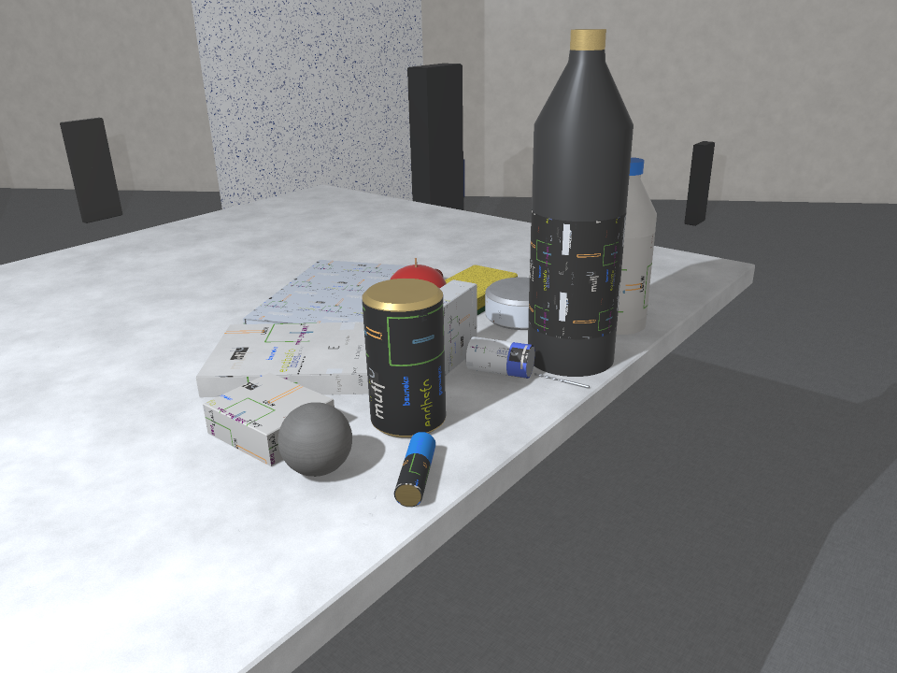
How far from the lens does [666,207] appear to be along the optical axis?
375.3cm

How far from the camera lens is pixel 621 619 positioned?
49.78 inches

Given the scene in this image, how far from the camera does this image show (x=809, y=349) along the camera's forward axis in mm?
2219

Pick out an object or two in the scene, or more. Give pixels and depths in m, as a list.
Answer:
- bottle [578, 214]: 0.648 m
- battery [415, 470]: 0.540 m

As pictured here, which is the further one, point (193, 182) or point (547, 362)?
point (193, 182)

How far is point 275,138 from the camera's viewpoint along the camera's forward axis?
211.7 cm

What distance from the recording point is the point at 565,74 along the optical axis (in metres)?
0.632

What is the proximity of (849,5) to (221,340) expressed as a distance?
12.246ft

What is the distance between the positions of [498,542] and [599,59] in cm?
104.8

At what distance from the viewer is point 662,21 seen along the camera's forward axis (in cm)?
356.5

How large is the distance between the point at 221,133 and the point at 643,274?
152.9 centimetres

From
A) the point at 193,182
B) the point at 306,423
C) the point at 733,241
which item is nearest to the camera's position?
the point at 306,423

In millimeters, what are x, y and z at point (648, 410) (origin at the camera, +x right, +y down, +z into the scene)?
(521, 193, 1904)

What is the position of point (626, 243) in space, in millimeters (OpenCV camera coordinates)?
(184, -96, 759)

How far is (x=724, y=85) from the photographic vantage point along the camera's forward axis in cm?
364.0

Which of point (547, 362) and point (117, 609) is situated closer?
point (117, 609)

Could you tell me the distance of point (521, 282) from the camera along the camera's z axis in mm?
856

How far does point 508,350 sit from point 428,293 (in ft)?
0.471
